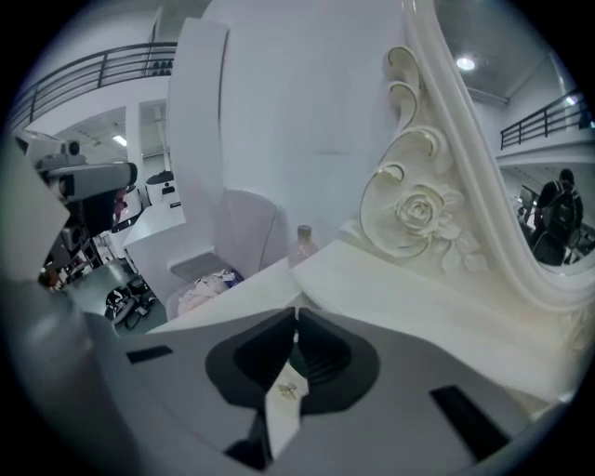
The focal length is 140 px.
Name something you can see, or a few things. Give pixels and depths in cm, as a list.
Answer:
- small pink bottle (302, 244): 30.3 cm

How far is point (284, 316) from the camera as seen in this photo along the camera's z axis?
0.294 feet

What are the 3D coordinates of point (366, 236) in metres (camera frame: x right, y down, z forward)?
(0.112, -0.004, 0.216)

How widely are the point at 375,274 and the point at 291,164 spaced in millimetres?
310

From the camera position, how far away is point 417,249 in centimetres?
16.4

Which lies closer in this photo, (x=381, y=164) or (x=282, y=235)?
(x=381, y=164)

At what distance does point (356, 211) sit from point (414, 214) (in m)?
0.118

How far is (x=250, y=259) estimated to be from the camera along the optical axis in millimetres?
486

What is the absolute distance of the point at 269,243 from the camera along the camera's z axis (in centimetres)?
41.8

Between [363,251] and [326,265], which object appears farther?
[363,251]

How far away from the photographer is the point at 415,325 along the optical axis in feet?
0.365

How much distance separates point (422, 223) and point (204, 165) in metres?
0.823

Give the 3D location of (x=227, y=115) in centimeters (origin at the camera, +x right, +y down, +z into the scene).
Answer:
(-32.0, -55.4, 46.7)

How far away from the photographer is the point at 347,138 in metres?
0.217

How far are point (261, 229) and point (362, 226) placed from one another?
310mm

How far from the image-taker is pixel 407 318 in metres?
0.121

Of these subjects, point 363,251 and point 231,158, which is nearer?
point 363,251

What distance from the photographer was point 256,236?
0.457 metres
